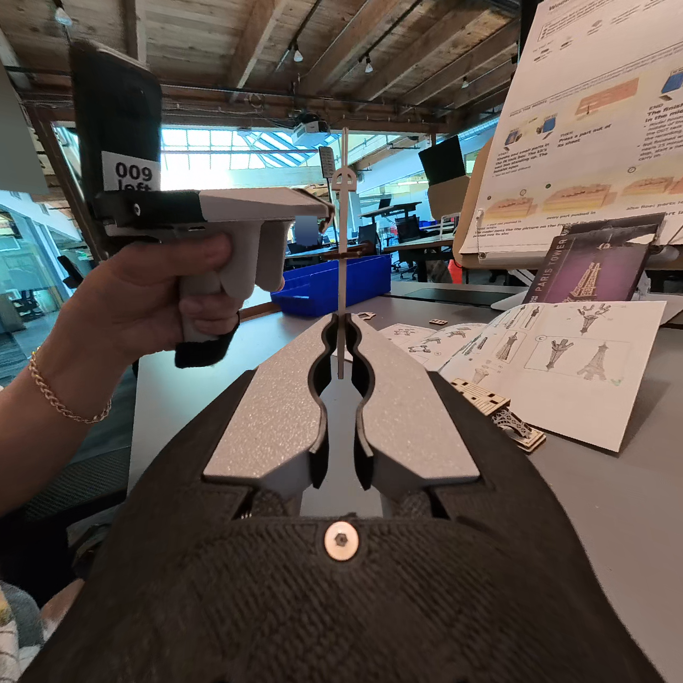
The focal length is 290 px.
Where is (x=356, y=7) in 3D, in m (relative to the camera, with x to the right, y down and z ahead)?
(0.183, -4.036, 3.464)

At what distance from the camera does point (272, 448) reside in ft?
0.23

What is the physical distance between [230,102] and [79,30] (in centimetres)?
186.9

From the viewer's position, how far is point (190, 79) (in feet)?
13.62

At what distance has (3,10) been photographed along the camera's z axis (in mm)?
2694

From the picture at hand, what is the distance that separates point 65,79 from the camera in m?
3.49

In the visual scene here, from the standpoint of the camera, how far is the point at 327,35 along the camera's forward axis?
12.614ft

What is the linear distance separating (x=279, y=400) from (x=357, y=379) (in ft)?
0.11

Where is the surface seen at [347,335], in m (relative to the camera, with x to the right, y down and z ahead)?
(0.002, -0.002, 0.127)

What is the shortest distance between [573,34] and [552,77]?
0.06m

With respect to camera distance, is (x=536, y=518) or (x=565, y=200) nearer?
(x=536, y=518)

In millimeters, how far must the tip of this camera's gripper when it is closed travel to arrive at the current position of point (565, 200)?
426

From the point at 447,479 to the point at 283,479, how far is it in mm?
37

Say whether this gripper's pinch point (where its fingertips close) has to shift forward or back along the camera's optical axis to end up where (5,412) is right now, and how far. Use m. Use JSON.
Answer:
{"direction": "forward", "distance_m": 0.049}

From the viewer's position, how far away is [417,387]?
0.09 m

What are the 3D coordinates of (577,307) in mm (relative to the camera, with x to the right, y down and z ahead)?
(246, -35, 300)

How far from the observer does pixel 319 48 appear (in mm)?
4053

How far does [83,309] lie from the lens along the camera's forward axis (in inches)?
7.30

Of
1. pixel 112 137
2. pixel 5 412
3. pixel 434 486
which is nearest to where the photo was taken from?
pixel 434 486

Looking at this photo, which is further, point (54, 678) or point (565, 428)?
point (565, 428)

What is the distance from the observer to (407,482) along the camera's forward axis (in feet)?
0.21

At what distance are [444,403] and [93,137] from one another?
24.9 cm

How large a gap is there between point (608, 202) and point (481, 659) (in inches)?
19.31

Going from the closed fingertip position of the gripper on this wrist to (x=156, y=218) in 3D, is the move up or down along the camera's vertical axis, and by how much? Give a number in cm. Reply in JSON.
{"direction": "up", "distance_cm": 5.0}

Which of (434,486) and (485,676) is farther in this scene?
(434,486)

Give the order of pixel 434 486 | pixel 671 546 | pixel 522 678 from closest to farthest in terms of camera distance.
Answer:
1. pixel 522 678
2. pixel 434 486
3. pixel 671 546

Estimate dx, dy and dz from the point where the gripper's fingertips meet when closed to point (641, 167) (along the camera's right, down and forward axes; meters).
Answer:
(0.350, -0.189, 0.182)
